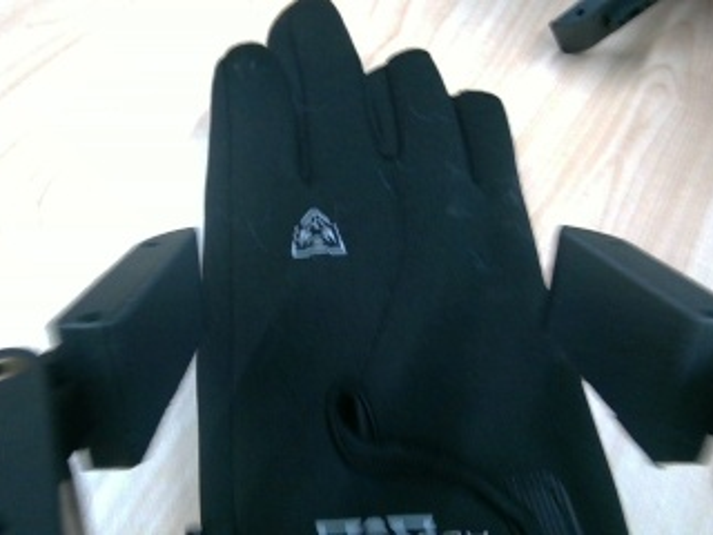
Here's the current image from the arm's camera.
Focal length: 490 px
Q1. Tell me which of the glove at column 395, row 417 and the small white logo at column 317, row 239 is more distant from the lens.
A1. small white logo

